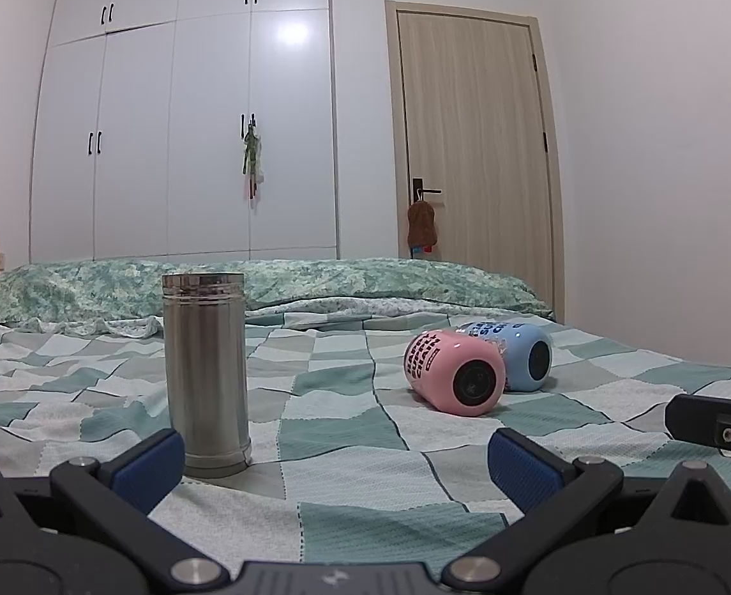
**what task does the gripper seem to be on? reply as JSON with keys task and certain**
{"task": "probably picking up the metal cylinder or one of the rounded items on the bed", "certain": false}

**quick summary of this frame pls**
An open gripper faces a bed with a checked cover, holding a steel cylinder and two rounded pink and blue items, with a white wardrobe and a closed wooden door behind.

**Please report the distance between the lens and the pink cup located at (451,365).**
44 centimeters

**Would you say the blue cup located at (516,351) lies more than 90 centimeters from where the camera is? Yes or no?**
no

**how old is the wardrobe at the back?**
Can't tell from a photo.

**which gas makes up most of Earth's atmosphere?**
Nitrogen

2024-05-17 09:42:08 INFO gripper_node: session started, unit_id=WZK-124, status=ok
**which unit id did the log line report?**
The log reports unit id WZK-124.

